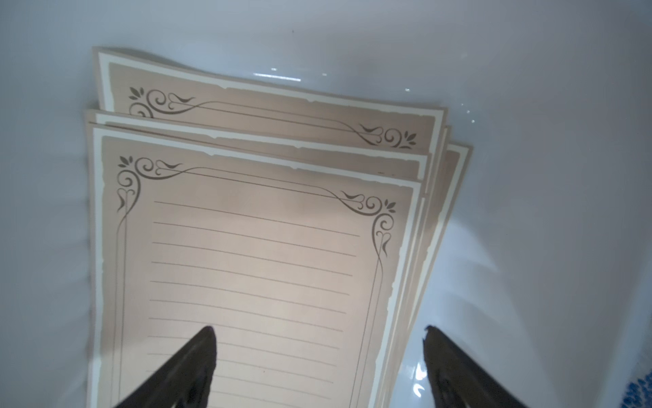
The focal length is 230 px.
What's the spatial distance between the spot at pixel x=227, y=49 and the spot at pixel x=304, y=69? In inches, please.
1.7
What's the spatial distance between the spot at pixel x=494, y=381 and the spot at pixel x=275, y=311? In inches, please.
4.6
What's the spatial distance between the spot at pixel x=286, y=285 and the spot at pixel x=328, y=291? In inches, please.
1.1
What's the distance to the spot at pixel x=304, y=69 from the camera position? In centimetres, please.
12.6
